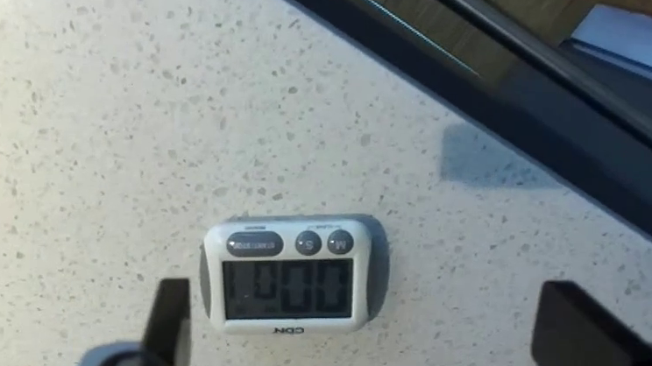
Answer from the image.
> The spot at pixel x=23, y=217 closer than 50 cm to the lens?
yes
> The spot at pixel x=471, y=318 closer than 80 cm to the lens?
yes
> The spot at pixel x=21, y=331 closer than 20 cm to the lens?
no
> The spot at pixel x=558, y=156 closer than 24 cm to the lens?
no
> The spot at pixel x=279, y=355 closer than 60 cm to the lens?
yes
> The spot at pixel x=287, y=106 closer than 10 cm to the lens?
no
